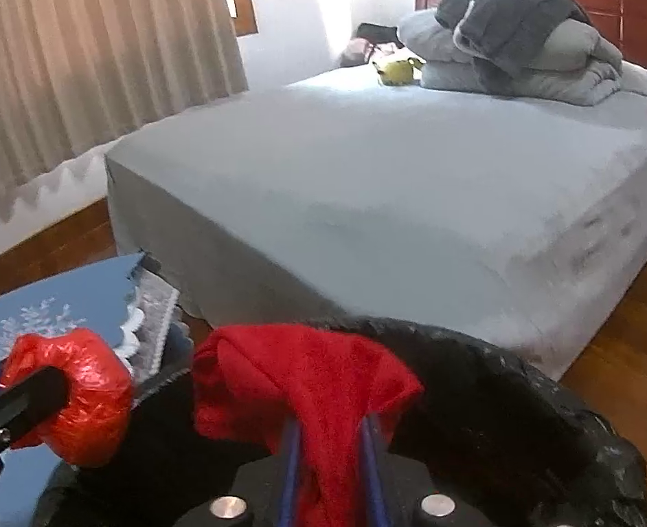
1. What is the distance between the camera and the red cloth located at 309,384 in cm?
12.3 cm.
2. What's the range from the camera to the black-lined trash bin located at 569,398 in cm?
19.8 cm.
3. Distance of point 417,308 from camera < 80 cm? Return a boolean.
True
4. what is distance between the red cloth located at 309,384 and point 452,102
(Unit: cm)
122.2 cm.
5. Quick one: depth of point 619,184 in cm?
65.1 cm.
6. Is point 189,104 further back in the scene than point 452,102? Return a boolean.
True
